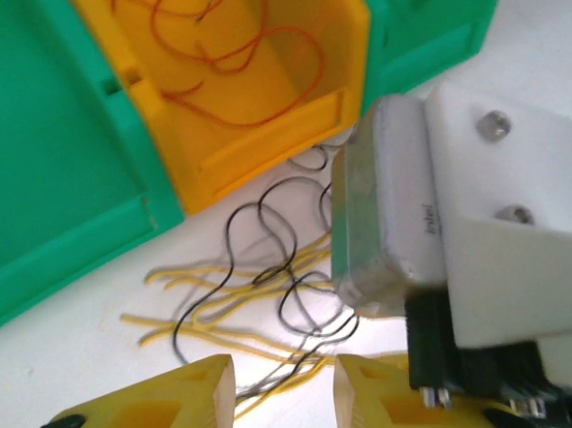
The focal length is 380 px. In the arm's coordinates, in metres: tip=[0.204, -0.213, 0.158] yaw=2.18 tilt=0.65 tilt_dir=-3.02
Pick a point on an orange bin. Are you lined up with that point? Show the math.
Orange bin: pixel (258, 145)
Where the gripper would land if lowered straight down: (203, 318)
Error right in the picture ≈ 0.021 m
Error up in the picture ≈ 0.093 m
Picture right, in the arm's axes = (cos(yaw), sin(yaw)) = (cos(2.18), sin(2.18)) = (-0.572, 0.820)
Picture up, in the arm's axes = (-sin(yaw), cos(yaw)) = (-0.820, -0.572)
Move = error right · picture right + error up · picture up = 0.021 · (-0.572, 0.820) + 0.093 · (-0.820, -0.572) = (-0.088, -0.036) m
New position = tip + move = (0.204, -0.213) + (-0.088, -0.036) = (0.116, -0.249) m
Distance to move = √((-0.088)² + (-0.036)²) = 0.095 m
Lined up (within 0.02 m)? 0.095 ≥ 0.02, so no
